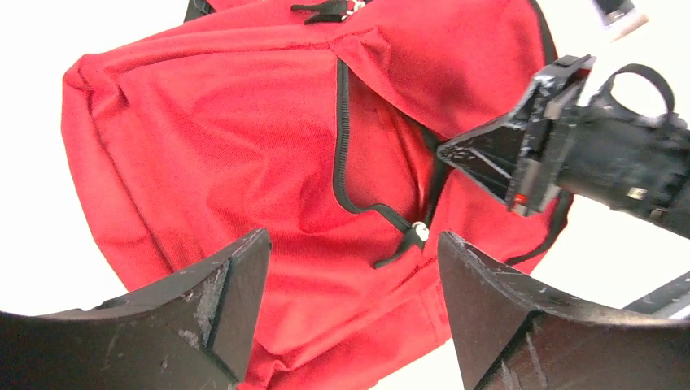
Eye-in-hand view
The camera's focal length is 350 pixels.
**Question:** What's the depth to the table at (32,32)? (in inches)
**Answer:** The table at (32,32) sits about 12.0 inches away.

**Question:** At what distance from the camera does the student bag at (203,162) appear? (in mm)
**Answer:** I'd estimate 247 millimeters.

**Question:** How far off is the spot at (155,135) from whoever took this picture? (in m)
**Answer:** Roughly 0.242 meters from the viewpoint.

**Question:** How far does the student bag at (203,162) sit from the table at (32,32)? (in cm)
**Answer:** It comes to 22.0 centimeters.

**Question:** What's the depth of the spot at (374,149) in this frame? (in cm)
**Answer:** Close to 29.3 centimeters.

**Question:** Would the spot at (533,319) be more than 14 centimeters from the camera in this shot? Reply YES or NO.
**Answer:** NO

